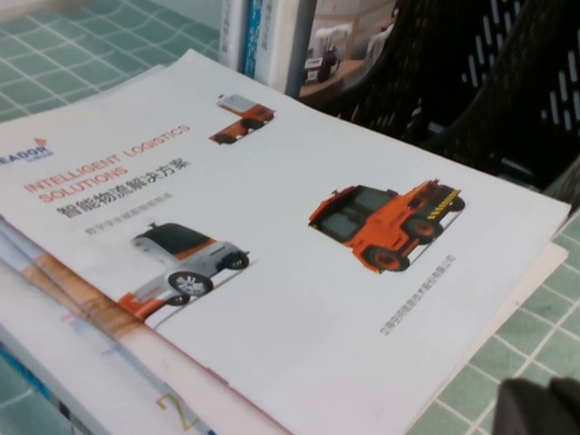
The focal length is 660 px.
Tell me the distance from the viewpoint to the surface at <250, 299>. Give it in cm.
31.8 centimeters
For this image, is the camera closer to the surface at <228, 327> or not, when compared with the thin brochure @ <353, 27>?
Yes
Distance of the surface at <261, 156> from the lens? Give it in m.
0.423 meters
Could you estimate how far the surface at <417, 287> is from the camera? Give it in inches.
13.2 inches
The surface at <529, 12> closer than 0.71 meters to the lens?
Yes
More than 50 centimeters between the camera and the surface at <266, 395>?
No
